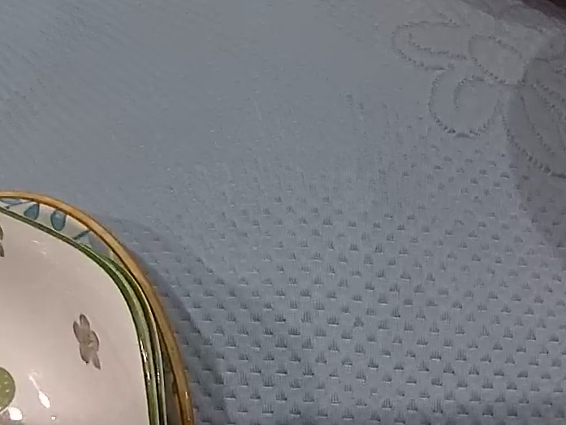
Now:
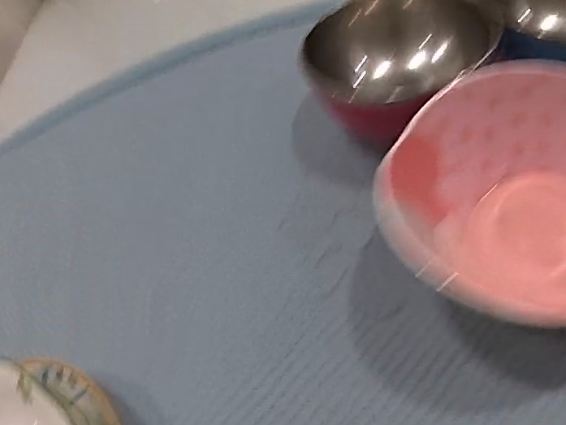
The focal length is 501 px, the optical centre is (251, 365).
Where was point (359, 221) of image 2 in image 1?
[503, 52]
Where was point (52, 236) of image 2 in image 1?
[18, 39]
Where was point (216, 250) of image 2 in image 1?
[294, 52]
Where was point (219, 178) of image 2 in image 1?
out of view
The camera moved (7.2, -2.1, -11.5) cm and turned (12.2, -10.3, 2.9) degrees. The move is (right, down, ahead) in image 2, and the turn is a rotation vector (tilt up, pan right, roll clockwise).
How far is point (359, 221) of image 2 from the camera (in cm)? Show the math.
In image 1: (503, 52)
Lens distortion: too large to triangulate
Depth by eye ≈ 28.7 cm
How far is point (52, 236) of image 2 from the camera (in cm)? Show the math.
In image 1: (18, 39)
Lens distortion: too large to triangulate
Depth by eye ≈ 39.9 cm
